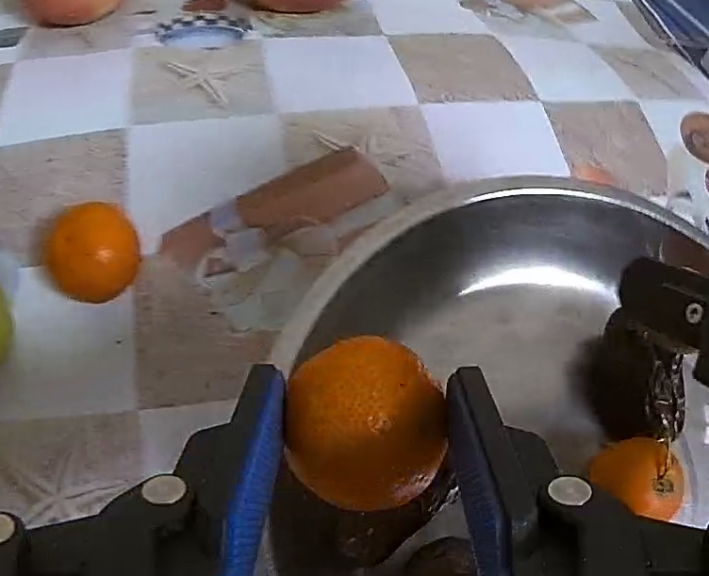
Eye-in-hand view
The camera sees pixel (637, 396) at a depth of 7.6 inches.
Relative to the camera, pixel (277, 249) sits at a depth of 8.7 inches.
The distance from pixel (663, 197) to pixel (637, 396) is 4.8 inches.
Comparing pixel (663, 197) with pixel (37, 380), the nearer to the camera is pixel (37, 380).
